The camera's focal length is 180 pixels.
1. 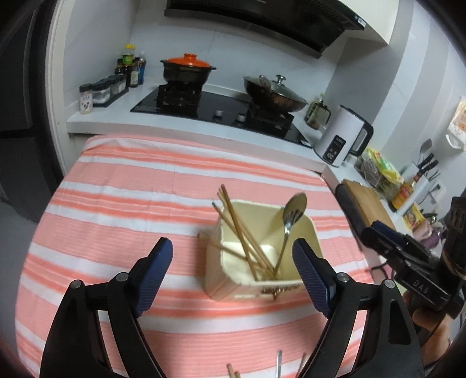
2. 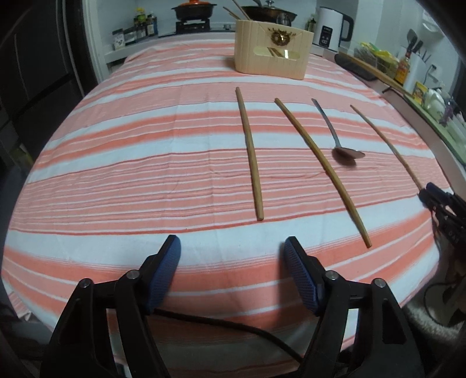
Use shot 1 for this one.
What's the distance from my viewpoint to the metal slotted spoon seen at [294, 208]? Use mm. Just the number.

275

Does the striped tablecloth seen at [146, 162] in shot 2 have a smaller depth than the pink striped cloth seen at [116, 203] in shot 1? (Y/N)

Y

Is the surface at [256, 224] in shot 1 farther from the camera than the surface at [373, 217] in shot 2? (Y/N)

Y

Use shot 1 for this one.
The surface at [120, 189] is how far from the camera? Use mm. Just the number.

367

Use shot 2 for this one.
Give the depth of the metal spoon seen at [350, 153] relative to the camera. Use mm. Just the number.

164

